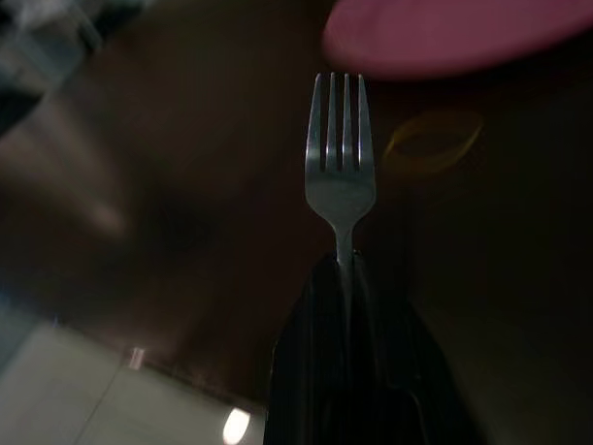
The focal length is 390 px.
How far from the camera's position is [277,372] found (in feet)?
0.217

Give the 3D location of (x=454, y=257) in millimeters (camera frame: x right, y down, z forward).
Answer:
(60, 13, 149)

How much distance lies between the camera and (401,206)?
175mm

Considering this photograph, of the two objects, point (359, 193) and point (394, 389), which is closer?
point (394, 389)

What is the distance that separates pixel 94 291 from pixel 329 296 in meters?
0.200

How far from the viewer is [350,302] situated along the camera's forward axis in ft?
0.263

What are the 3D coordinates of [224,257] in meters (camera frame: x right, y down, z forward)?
(-0.036, 0.018, 0.201)

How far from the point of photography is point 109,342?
20.2 centimetres

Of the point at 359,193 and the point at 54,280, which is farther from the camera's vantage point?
the point at 54,280

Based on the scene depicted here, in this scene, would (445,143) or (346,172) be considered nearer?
(346,172)

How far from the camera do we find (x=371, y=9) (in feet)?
0.927

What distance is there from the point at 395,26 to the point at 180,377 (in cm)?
24.3

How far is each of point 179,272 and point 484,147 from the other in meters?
0.162

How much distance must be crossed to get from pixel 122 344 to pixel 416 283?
0.144 meters

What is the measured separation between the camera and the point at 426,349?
7.5 cm

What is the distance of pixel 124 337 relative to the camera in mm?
199

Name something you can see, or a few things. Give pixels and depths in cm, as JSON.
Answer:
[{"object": "fork", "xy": [340, 171], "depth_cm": 11.1}]

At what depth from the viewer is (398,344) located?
0.073 m
